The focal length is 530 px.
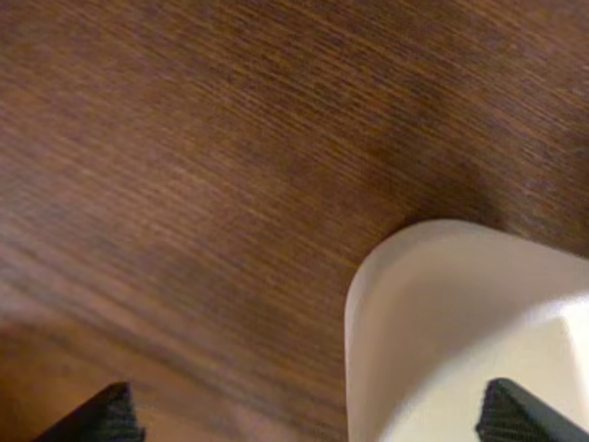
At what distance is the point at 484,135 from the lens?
15.3 cm

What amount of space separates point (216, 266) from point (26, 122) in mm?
66

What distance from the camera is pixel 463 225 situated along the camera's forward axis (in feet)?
0.508

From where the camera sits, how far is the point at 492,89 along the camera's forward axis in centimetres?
15.0

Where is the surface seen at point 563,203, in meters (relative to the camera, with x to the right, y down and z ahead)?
(0.084, -0.006, 0.159)

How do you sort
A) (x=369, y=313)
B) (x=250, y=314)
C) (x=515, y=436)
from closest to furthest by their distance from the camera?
(x=515, y=436) → (x=369, y=313) → (x=250, y=314)

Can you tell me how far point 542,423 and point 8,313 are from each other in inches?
5.89

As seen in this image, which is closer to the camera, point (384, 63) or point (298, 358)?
point (384, 63)

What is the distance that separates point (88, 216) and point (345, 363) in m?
0.089

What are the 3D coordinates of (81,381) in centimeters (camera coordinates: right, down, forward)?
(-6.7, 5.0, 16.7)

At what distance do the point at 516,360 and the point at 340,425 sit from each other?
0.061 metres

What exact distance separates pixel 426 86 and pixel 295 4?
0.142 ft

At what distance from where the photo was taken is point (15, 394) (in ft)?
0.547

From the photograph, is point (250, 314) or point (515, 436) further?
point (250, 314)

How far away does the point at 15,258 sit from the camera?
0.156m

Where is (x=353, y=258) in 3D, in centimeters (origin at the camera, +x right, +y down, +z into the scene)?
(1.8, 1.1, 16.0)

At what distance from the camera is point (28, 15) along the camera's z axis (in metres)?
0.141

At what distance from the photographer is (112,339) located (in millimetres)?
164

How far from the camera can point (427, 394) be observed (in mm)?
75

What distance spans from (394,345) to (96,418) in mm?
53

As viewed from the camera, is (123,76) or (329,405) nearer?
(123,76)

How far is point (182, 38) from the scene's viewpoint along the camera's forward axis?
0.144 metres

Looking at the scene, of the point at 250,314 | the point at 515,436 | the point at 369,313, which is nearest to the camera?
the point at 515,436
